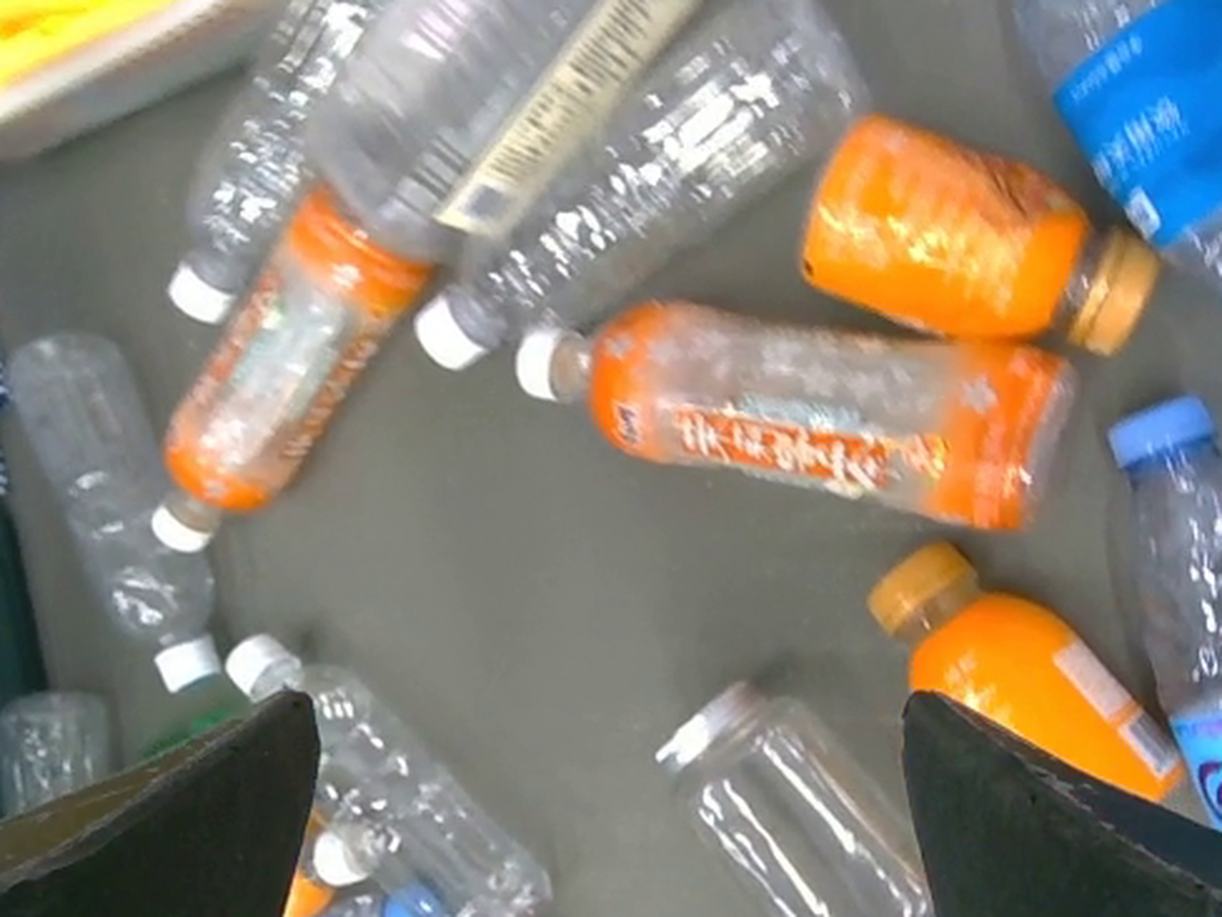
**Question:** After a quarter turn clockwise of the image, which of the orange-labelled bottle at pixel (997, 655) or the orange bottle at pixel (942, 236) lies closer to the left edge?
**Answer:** the orange-labelled bottle

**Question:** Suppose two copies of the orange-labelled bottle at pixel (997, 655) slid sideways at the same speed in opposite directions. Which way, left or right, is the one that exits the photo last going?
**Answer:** left

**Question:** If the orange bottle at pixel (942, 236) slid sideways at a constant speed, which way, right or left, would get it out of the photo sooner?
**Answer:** right

